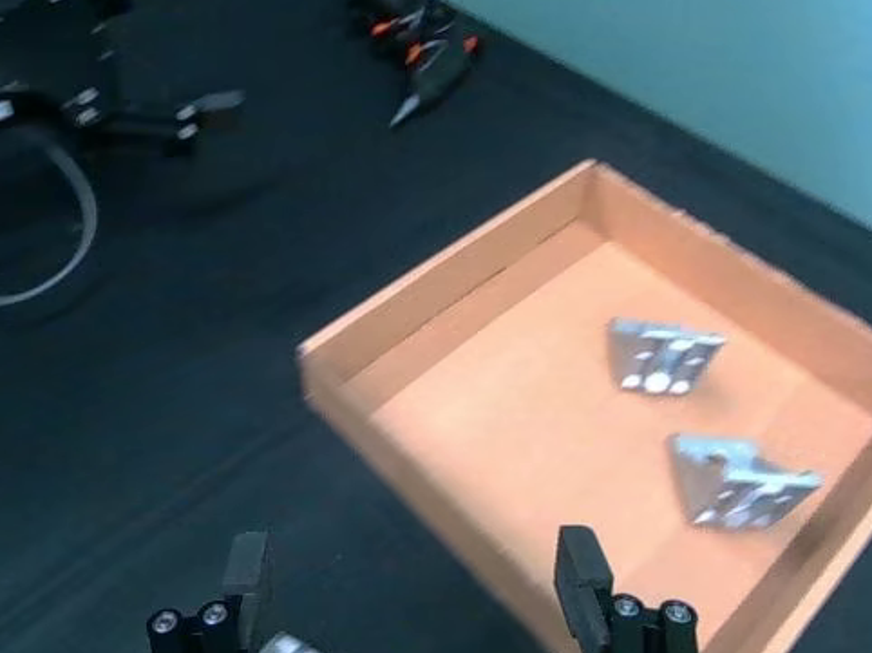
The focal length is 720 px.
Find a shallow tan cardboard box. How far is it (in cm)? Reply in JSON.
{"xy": [467, 382], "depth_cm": 34.0}
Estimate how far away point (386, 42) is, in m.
0.52
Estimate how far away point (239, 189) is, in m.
0.43
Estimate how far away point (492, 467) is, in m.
0.31
